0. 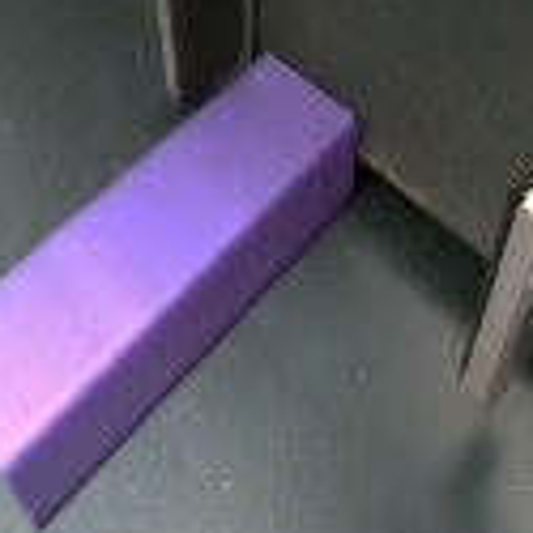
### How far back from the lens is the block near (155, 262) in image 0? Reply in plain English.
The block near (155, 262) in image 0 has a depth from the camera of 14.5 cm.

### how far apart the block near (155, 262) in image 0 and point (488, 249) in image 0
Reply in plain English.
Going straight from the block near (155, 262) in image 0 to point (488, 249) in image 0 covers 7.5 cm.

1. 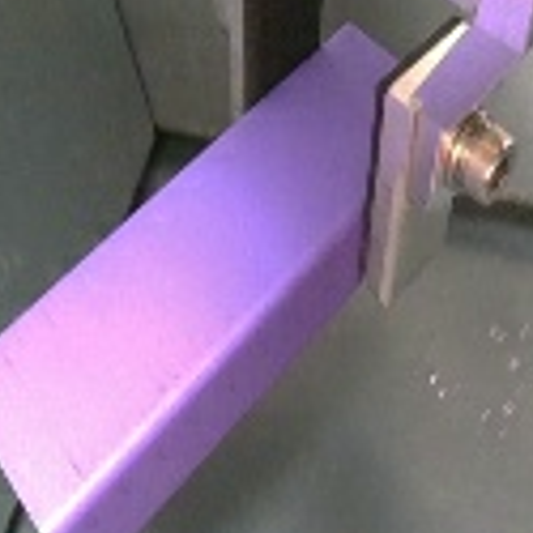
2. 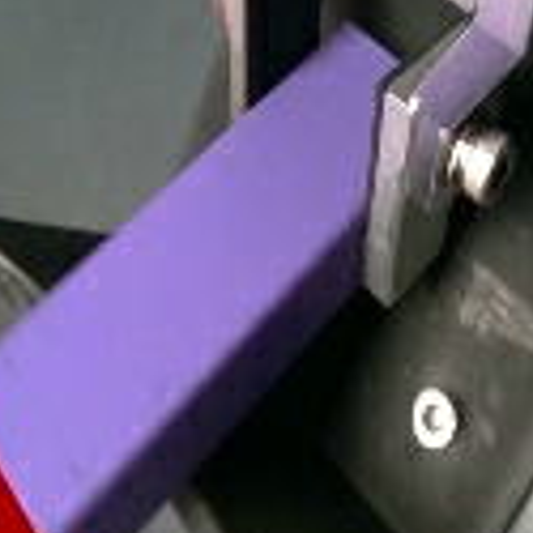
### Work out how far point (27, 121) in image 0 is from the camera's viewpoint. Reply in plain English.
Point (27, 121) in image 0 has a depth from the camera of 16.2 cm.

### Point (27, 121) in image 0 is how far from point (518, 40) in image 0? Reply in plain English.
The estimated distance from point (27, 121) in image 0 to point (518, 40) in image 0 is 11.5 cm.

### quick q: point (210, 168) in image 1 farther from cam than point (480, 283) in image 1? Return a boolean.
false

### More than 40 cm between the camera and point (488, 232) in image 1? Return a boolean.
false

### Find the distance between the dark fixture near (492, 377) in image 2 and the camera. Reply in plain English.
The depth at the dark fixture near (492, 377) in image 2 is 14.8 cm.

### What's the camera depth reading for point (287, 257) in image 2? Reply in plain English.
Point (287, 257) in image 2 appears at a camera distance of 14.1 cm.

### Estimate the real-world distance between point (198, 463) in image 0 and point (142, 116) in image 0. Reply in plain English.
The direct distance between point (198, 463) in image 0 and point (142, 116) in image 0 works out to 7.1 cm.

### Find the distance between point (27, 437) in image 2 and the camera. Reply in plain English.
The estimated depth of point (27, 437) in image 2 from the camera is 12.5 cm.

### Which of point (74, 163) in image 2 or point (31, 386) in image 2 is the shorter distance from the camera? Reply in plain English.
Between point (74, 163) in image 2 and point (31, 386) in image 2, the lens is nearest to point (31, 386) in image 2.

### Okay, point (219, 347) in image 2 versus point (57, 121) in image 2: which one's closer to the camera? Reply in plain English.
Of point (57, 121) in image 2 and point (219, 347) in image 2, the one nearer the lens is point (219, 347) in image 2.

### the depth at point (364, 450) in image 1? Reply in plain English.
The depth of point (364, 450) in image 1 is 19.2 cm.

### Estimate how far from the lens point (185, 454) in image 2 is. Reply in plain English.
Point (185, 454) in image 2 is at a depth of 13.5 cm.

